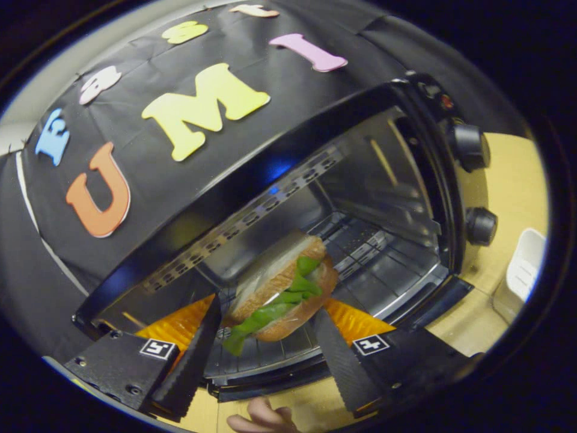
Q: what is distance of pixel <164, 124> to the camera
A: Approx. 43.6 cm
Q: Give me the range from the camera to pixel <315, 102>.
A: Approx. 50.5 cm
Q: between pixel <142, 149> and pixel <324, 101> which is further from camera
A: Pixel <324, 101>
